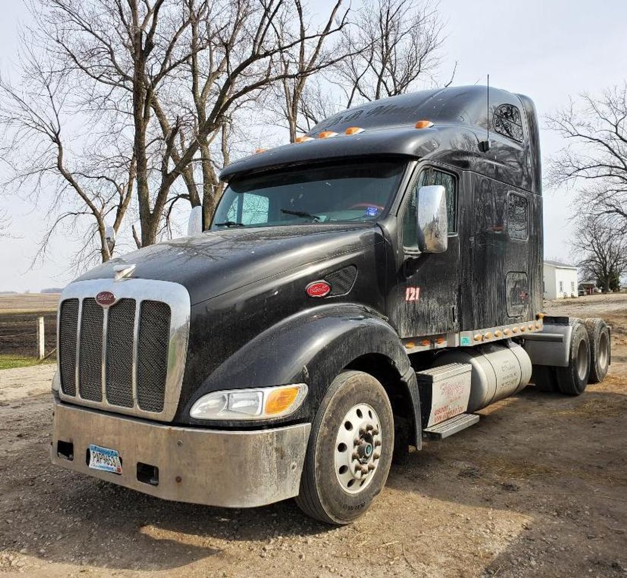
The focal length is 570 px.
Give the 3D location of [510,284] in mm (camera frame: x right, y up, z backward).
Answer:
(2190, 51, -6324)

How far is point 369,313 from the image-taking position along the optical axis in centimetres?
416

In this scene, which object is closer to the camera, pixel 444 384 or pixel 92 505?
pixel 92 505

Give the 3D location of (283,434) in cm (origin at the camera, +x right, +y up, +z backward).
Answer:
(-17, -83, -328)

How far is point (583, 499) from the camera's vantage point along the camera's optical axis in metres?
4.18

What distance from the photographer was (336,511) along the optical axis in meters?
3.58

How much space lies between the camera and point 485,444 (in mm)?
5707

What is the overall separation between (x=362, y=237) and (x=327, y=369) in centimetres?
115

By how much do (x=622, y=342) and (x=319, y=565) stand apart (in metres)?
14.2

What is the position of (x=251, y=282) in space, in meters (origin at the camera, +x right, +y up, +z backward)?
(-0.38, 0.04, -3.54)

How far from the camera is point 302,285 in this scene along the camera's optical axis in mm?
3773

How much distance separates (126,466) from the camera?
3.38 metres

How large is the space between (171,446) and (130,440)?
1.08 ft

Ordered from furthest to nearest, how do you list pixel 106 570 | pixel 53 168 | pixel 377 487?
pixel 53 168, pixel 377 487, pixel 106 570

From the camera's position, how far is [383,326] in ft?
13.4

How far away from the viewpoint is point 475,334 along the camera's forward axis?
5609 millimetres

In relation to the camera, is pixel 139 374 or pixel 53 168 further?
pixel 53 168

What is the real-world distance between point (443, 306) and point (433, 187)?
4.09 ft

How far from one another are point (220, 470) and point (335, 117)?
4504 mm

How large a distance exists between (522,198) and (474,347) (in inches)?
75.0

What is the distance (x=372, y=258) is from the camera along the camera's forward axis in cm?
428

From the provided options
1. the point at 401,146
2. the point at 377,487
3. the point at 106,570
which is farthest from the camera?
the point at 401,146

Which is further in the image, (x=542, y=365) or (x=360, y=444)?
(x=542, y=365)
